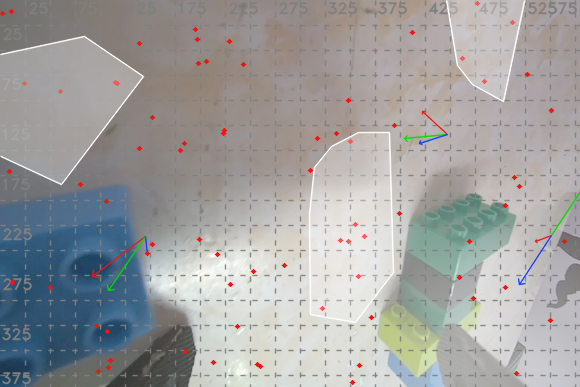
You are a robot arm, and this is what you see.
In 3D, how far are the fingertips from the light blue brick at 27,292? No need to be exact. 77 millimetres.
